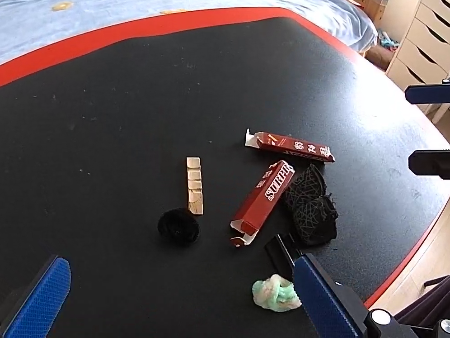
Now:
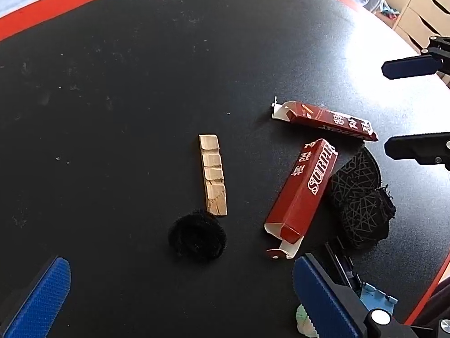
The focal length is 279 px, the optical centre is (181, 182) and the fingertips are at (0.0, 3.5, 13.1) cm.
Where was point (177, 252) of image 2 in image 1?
[162, 235]
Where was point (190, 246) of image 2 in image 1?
[172, 231]
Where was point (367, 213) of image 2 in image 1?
[310, 214]
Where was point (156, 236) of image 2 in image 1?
[147, 228]
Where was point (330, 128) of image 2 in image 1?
[292, 153]
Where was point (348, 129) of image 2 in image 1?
[307, 153]
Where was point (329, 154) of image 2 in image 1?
[286, 172]
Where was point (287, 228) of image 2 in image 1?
[246, 223]
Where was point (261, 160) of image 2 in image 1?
[233, 176]
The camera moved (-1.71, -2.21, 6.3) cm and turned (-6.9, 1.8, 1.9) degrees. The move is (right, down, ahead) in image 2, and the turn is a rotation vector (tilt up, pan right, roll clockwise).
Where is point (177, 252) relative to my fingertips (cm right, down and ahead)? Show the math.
In image 1: (162, 235)
Lens distortion: small
With the camera's turn undone = (162, 235) rotated by (6.9, -1.8, -1.9) degrees = (155, 202)
Disparity in y = 202 − 252 = -50 px
Pixels from centre = 202 − 182 = 20 px
Depth = (focal length × move down − pixels from centre × move ahead) / disparity = (279 × (-2.21) − 20 × 6.3) / (-50) = (-616.59 − 126) / (-50) = -742.59 / (-50) = 14.9 cm
Right of the camera = (x − centre x) × depth / focal length = (177 − 181) × 14.9 / 279 = -0.2 cm
Down from the camera = (y − centre y) × depth / focal length = (252 − 182) × 14.9 / 279 = 3.7 cm
Offset = (right, down, depth) − fingertips = (-0.2, 3.7, 14.9) − (0.0, 3.5, 13.1) = (-0.2, 0.2, 1.8) cm
Between the fingers? no
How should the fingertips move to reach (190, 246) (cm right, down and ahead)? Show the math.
In image 1: (172, 231)
Lens distortion: small
With the camera's turn undone = (172, 231) rotated by (6.9, -1.8, -1.9) degrees = (164, 197)
Disparity in y = 197 − 246 = -49 px
Pixels from centre = 197 − 182 = 15 px
Depth = (focal length × move down − pixels from centre × move ahead) / disparity = (279 × (-2.21) − 15 × 6.3) / (-49) = (-616.59 − 94.5) / (-49) = -711.09 / (-49) = 14.5 cm
Right of the camera = (x − centre x) × depth / focal length = (190 − 181) × 14.5 / 279 = 0.5 cm
Down from the camera = (y − centre y) × depth / focal length = (246 − 182) × 14.5 / 279 = 3.3 cm
Offset = (right, down, depth) − fingertips = (0.5, 3.3, 14.5) − (0.0, 3.5, 13.1) = (0.5, -0.2, 1.4) cm
Between the fingers? maybe
